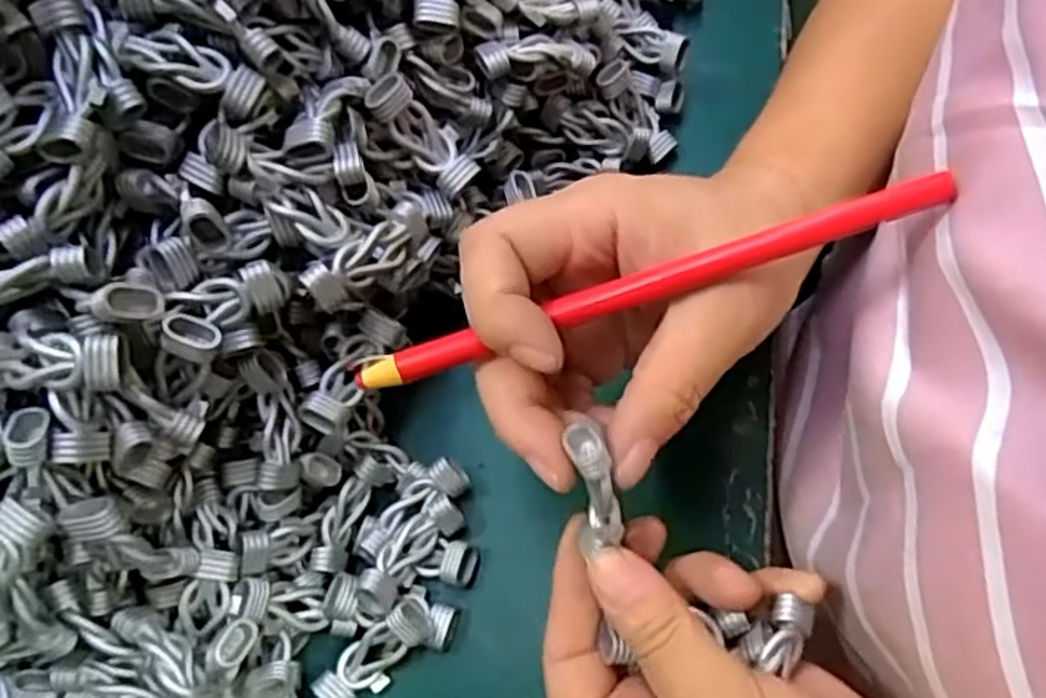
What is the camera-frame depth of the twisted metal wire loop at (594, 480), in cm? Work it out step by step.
Edge pixels: (580, 414), (607, 548)
True span across the view ≈ 3.8 cm
Apparent span = √((607 − 580)² + (548 − 414)²) = 137 px
Focal length ≈ 830 px
Distance = focal length × true span ÷ apparent span = 830 × 3.8 ÷ 137 = 23.0 cm
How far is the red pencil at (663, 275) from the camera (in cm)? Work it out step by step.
Edge pixels: (356, 383), (955, 184)
True span across the view ≈ 17.2 cm
Apparent span = √((955 − 356)² + (383 − 184)²) = 631 px
Distance = focal length × true span ÷ apparent span = 830 × 17.2 ÷ 631 = 22.6 cm
